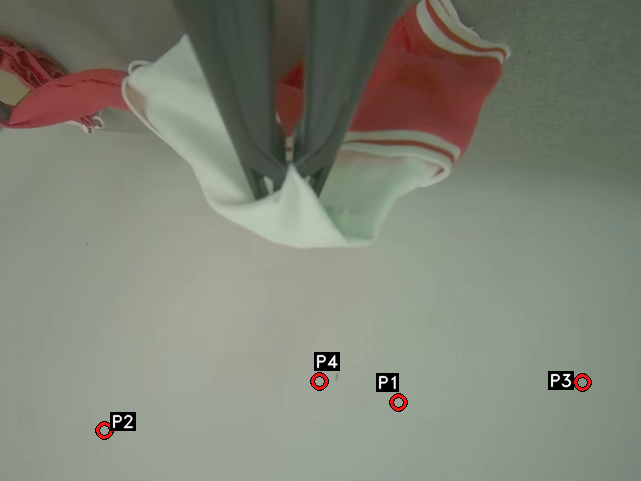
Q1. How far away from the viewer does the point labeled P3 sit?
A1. 34.7 cm

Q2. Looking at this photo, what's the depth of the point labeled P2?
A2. 45.1 cm

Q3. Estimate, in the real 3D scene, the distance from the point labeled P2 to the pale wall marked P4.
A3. 33.7 cm

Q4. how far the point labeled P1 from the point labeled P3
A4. 18.9 cm

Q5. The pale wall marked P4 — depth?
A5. 41.1 cm

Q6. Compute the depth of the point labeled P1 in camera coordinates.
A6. 38.1 cm

